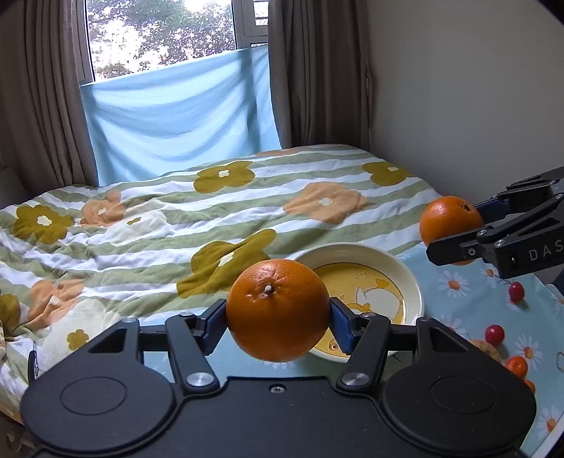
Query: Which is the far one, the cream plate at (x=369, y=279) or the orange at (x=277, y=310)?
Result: The cream plate
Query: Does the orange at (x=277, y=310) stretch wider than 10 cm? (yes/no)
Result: No
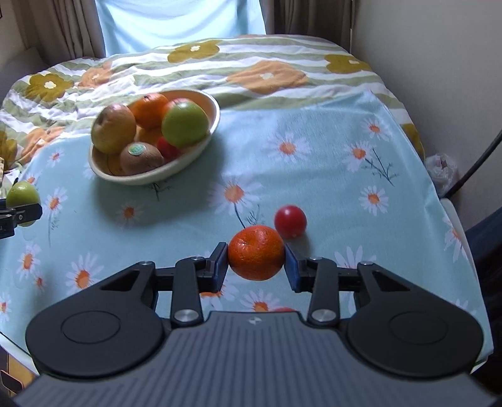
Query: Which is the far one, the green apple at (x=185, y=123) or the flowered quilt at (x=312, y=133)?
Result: The flowered quilt
